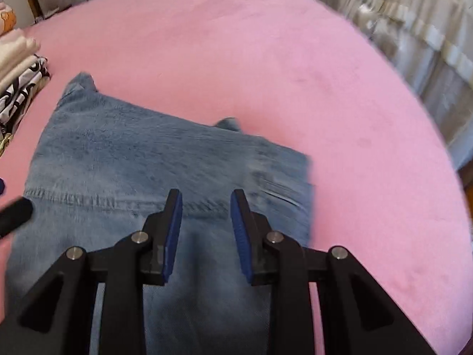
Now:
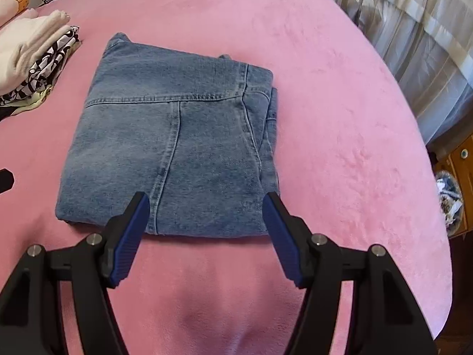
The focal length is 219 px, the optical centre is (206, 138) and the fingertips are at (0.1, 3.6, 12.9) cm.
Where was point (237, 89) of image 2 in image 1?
[252, 186]
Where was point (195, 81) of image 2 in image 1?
[180, 174]
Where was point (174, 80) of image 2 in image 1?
[145, 169]
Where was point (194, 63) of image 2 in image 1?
[180, 139]
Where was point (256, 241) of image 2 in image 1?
out of view
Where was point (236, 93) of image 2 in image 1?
[249, 199]
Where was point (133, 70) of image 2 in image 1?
[84, 144]
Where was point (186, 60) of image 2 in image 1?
[165, 134]
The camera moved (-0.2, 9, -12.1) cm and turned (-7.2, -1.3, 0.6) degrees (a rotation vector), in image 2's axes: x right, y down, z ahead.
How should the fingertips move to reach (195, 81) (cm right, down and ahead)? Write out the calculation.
Match in image 1: (180, 174)
Lens distortion: small
Corrected for the turn = (180, 174) rotated by (7.2, 1.3, -0.6) degrees = (186, 146)
Parallax in y = 146 - 81 = 65 px
Pixels from centre = 146 - 138 = 8 px
Depth = (focal length · move down - pixels from centre · move ahead) / parallax = (219 · 9 - 8 · (-12.1)) / 65 = (1971 - (-96.8)) / 65 = 2067.8 / 65 = 31.8 cm
Right of the camera = (x - centre x) · depth / focal length = (195 - 206) · 31.8 / 219 = -1.6 cm
Down from the camera = (y - centre y) · depth / focal length = (81 - 138) · 31.8 / 219 = -8.3 cm
From the fingertips = (right, down, depth) - fingertips = (-1.6, -8.3, 31.8) - (0.1, 3.6, 12.9) = (-1.7, -11.9, 18.9) cm
Between the fingers? no
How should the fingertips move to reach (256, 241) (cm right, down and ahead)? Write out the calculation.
Match in image 1: out of view, so can't triangulate
Depth by eye ≈ 20.9 cm
Right of the camera ≈ 5.4 cm
Down from the camera ≈ 10.9 cm
From the fingertips = (right, down, depth) - fingertips = (5.4, 10.9, 20.9) - (0.1, 3.6, 12.9) = (5.3, 7.3, 8.0) cm
Between the fingers? no
